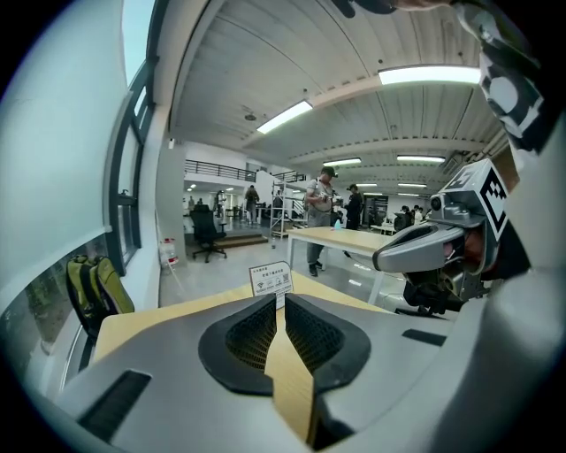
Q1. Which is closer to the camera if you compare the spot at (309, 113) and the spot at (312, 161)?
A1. spot at (309, 113)

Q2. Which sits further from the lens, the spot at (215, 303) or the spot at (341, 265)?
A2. spot at (341, 265)

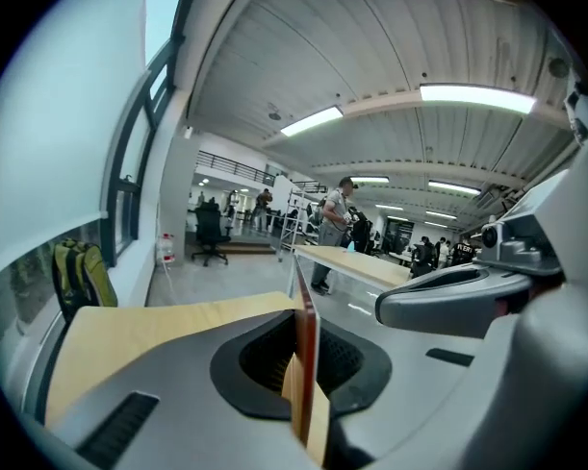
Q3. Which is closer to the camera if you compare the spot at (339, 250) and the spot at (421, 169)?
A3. spot at (339, 250)

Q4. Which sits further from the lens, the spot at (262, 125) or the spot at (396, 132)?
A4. spot at (262, 125)

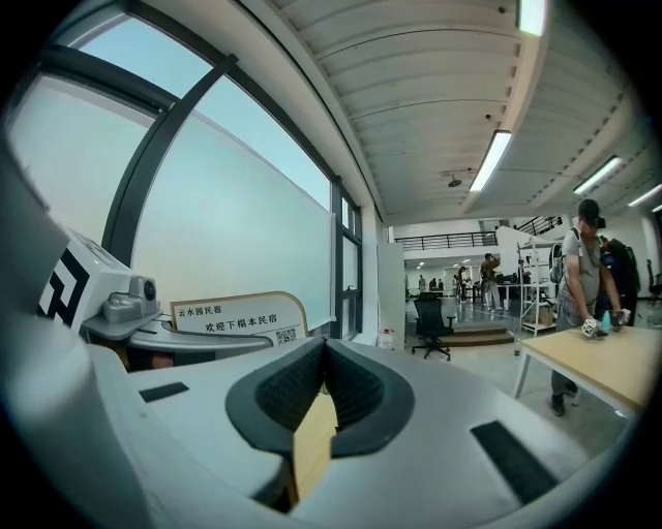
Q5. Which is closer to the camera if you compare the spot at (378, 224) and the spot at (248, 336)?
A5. spot at (248, 336)

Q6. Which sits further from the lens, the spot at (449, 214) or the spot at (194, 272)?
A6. spot at (449, 214)

